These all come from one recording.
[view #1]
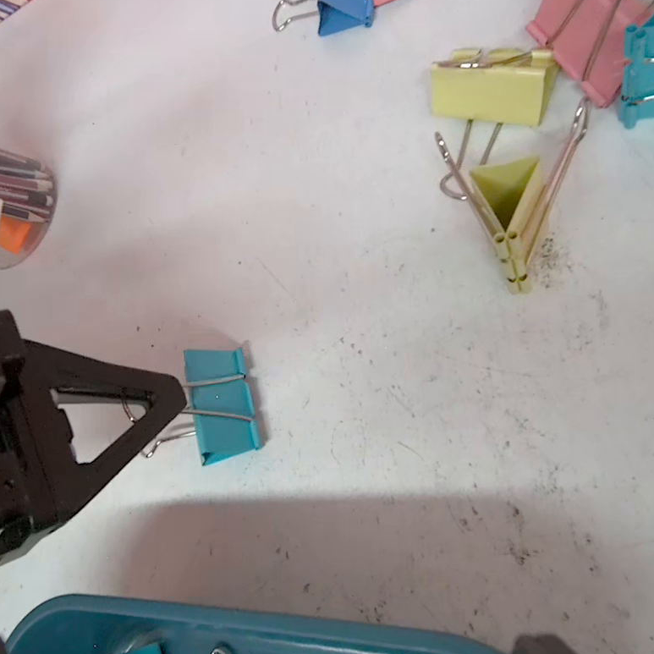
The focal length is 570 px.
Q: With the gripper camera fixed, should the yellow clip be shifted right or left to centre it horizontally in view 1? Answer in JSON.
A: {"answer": "left"}
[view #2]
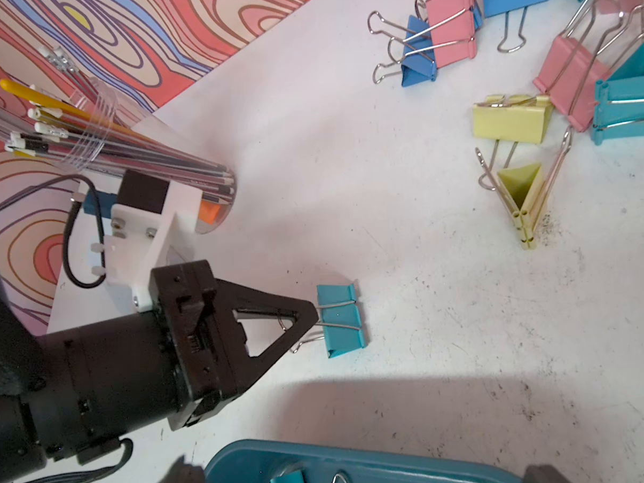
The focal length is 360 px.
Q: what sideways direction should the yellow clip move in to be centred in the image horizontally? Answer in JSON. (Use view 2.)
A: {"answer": "left"}
